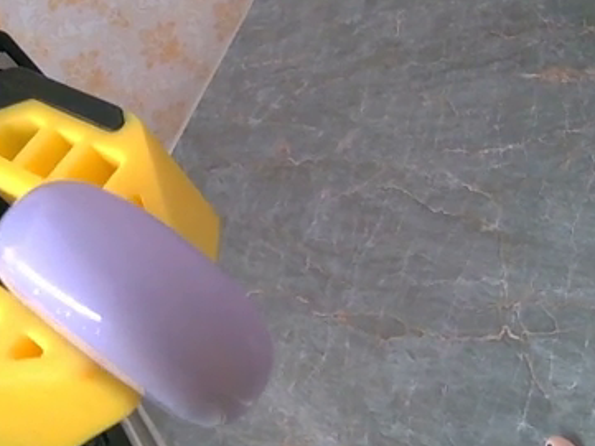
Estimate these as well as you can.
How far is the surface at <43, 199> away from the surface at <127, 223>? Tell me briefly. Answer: Estimated: 1.4 cm.
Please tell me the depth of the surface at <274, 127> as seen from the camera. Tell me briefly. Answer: Depth: 59.3 cm.
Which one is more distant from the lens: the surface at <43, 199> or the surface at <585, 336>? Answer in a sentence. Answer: The surface at <585, 336> is further away.
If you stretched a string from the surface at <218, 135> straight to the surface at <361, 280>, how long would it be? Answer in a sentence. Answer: That's roughly 26.4 cm.
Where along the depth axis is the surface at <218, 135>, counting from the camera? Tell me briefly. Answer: 65.3 cm from the camera.
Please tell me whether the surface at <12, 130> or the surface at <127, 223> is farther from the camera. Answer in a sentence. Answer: I'd go with the surface at <12, 130>.
